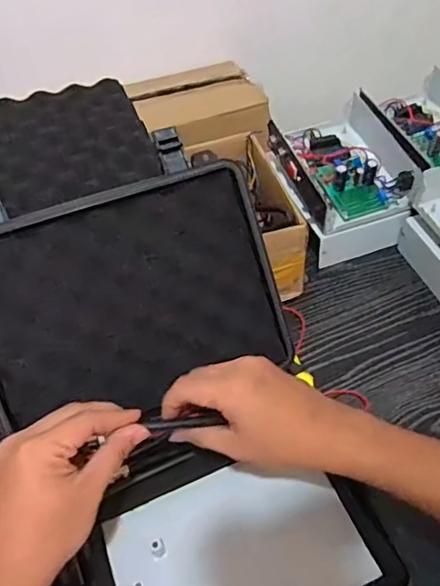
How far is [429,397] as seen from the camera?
612 millimetres

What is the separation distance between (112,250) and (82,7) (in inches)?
38.63

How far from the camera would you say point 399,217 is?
29.34 inches

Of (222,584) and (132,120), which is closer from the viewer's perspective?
(222,584)

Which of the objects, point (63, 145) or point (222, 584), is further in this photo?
point (63, 145)

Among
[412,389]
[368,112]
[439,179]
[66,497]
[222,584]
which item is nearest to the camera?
[66,497]

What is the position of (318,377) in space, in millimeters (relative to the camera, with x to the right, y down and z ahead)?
(124, 105, 654)

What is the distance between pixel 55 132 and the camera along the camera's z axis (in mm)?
672

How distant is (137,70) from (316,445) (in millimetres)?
1172

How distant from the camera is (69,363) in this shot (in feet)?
1.63

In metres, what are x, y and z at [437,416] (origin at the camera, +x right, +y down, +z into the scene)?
(0.255, 0.144, 0.599)

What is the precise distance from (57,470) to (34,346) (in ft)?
0.50

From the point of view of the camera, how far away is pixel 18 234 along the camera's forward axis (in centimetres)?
47.1

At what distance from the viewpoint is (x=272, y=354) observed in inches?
20.67

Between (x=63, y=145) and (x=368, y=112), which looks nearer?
(x=63, y=145)

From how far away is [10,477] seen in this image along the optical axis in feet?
1.18

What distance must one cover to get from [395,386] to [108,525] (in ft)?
1.16

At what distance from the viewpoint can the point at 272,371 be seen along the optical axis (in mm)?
420

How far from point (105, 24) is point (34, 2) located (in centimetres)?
15.3

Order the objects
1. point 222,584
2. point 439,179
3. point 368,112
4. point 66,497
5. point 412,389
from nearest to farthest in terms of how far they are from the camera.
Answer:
point 66,497, point 222,584, point 412,389, point 439,179, point 368,112

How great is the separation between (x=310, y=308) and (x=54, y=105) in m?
0.43

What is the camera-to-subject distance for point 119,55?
130.2 cm

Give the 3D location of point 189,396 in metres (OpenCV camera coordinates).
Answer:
(-0.022, 0.081, 0.420)
